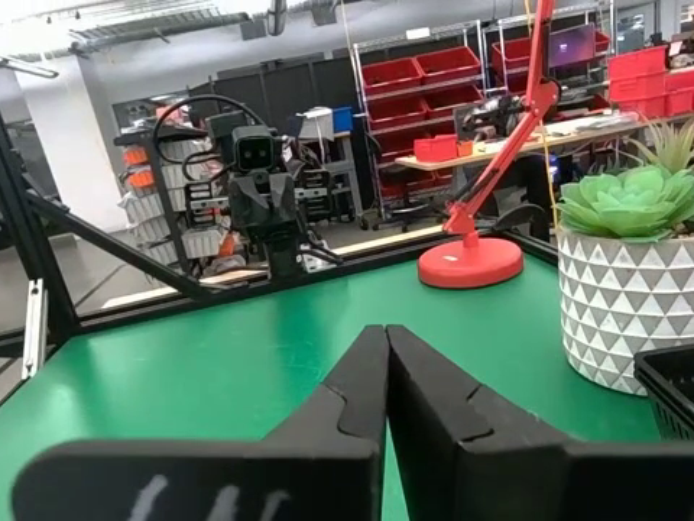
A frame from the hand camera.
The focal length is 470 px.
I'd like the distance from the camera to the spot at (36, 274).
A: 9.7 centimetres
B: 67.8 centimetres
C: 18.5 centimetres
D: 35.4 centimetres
B
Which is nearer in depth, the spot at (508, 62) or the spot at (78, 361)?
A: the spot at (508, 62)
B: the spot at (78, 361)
B
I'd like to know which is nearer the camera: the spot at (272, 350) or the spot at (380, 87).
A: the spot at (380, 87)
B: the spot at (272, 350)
B
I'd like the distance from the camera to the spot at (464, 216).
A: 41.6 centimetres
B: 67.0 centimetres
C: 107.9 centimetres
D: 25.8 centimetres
B
